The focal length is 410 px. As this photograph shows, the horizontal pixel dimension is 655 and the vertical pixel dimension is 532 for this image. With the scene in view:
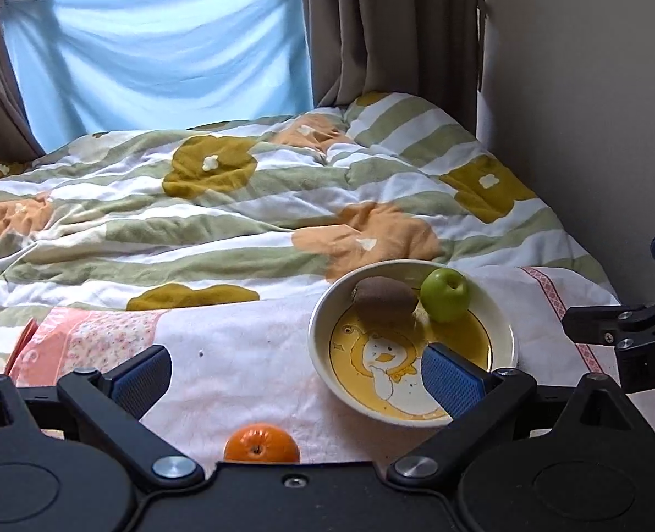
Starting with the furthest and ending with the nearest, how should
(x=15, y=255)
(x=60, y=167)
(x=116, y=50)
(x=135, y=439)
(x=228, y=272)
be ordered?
(x=116, y=50) → (x=60, y=167) → (x=15, y=255) → (x=228, y=272) → (x=135, y=439)

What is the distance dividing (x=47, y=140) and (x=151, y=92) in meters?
0.500

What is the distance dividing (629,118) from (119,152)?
139.3 centimetres

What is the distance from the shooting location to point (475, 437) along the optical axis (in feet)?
0.236

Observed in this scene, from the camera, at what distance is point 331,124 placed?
123.3 centimetres

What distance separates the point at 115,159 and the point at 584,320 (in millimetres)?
1244

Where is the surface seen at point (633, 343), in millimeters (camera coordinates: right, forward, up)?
(112, 117, -28)

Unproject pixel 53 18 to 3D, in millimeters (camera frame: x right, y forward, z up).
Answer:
(-1011, 1071, 932)

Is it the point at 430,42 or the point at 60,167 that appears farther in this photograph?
the point at 430,42

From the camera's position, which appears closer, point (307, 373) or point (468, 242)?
point (307, 373)

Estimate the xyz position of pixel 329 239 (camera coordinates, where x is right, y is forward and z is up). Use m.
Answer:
(0.004, 0.802, 0.051)

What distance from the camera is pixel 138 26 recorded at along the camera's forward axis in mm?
1196

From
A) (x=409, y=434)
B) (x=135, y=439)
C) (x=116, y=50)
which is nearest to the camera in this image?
(x=135, y=439)

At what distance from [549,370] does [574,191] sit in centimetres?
82.8

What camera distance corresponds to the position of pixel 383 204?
0.888 metres

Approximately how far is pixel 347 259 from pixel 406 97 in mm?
651

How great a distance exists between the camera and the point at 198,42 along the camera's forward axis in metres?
1.290

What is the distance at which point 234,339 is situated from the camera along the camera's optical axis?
0.416 meters

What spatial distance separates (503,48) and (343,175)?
77.8cm

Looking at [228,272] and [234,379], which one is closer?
[234,379]

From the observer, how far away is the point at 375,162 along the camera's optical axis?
955 mm

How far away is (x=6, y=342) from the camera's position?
0.632 metres

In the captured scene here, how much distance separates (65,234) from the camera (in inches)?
33.59
